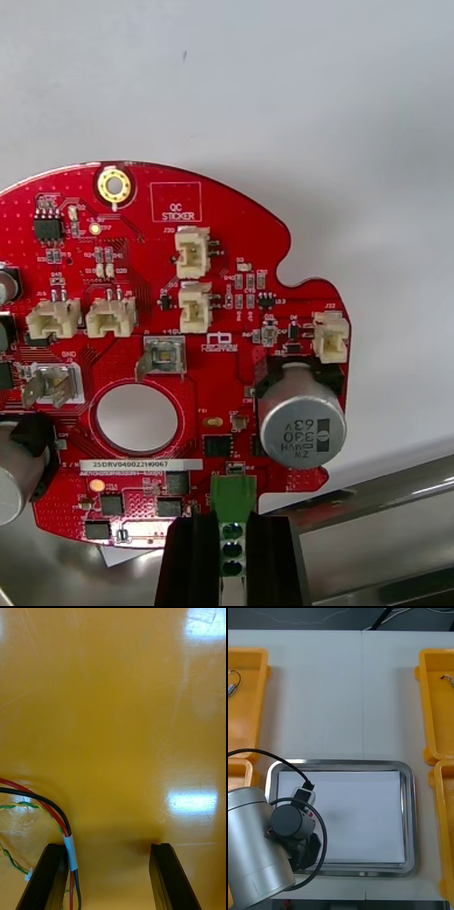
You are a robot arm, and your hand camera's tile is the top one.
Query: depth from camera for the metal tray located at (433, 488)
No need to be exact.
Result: 15 centimeters.
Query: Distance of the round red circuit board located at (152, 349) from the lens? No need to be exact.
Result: 10 centimeters.
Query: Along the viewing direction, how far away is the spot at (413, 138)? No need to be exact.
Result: 12 centimeters.
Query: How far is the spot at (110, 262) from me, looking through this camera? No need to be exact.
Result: 9 centimeters.
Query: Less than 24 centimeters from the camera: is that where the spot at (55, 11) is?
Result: Yes.
